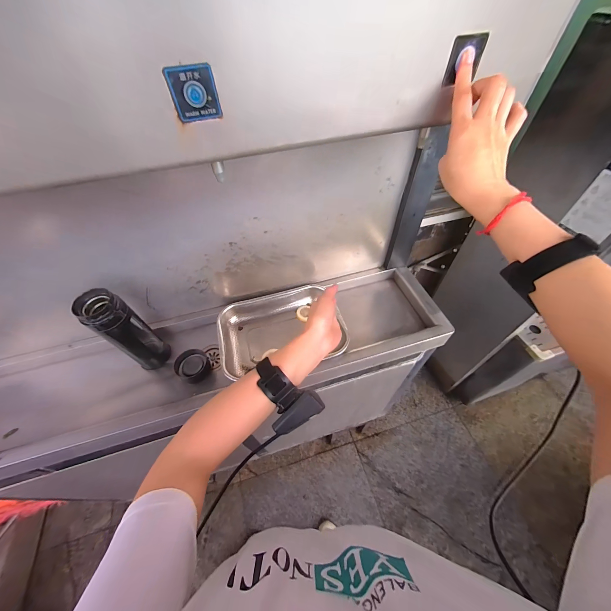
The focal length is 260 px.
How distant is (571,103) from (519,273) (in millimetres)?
750

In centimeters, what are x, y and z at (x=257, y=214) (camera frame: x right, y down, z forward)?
(-9.5, -17.9, 51.2)

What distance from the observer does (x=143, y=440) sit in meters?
0.56

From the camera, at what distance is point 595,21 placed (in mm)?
570

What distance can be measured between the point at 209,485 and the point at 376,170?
1.50m

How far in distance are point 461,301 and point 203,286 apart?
1118 millimetres

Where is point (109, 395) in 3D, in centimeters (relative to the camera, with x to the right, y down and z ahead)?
(-50.6, 23.1, 66.7)

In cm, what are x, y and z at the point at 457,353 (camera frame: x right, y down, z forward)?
(74.8, 23.9, 127.6)

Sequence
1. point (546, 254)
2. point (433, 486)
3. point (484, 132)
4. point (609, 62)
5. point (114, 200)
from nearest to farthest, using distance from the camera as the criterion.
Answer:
point (546, 254) < point (484, 132) < point (114, 200) < point (609, 62) < point (433, 486)

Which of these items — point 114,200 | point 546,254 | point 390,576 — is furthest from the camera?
point 114,200

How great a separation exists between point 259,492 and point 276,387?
1.22 metres

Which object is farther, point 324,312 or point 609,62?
point 609,62

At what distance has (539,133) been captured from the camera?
28.44 inches

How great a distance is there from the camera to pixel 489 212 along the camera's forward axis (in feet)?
0.92

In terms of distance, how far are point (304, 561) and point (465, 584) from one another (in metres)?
0.15

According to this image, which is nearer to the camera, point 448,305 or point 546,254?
point 546,254

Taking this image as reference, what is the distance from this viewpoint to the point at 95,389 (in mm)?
660

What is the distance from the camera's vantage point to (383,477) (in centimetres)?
124.1

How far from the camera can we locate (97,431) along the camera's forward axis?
1.743 ft

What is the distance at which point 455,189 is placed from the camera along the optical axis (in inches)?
11.85

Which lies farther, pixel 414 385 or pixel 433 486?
pixel 414 385

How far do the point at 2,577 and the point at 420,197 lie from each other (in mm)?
2074

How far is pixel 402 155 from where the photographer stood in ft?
1.63
